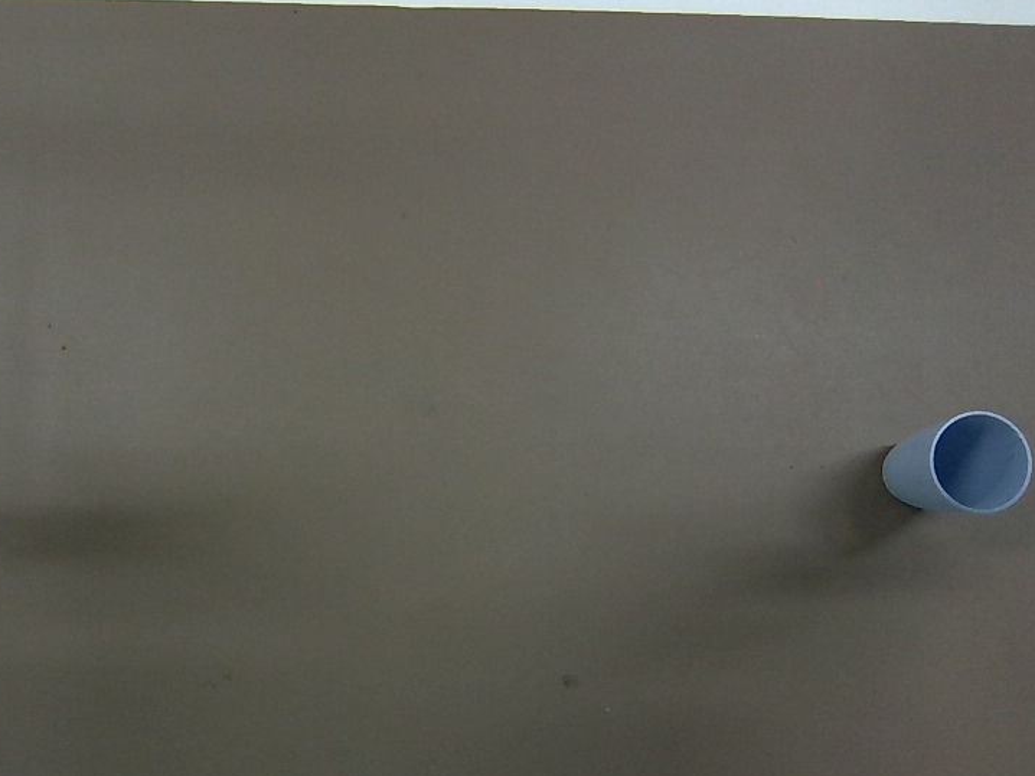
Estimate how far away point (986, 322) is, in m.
0.868
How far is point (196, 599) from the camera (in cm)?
84.2
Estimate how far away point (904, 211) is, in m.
0.877
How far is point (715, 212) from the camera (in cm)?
87.6
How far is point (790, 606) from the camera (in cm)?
84.3
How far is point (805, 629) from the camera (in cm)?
84.2
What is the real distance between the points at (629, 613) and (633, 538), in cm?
6.4
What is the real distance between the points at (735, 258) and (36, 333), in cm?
62.0
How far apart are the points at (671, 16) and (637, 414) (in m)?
0.364
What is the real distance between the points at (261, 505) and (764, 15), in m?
0.629
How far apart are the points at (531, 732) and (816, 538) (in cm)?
29.7
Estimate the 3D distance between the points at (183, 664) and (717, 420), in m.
0.506
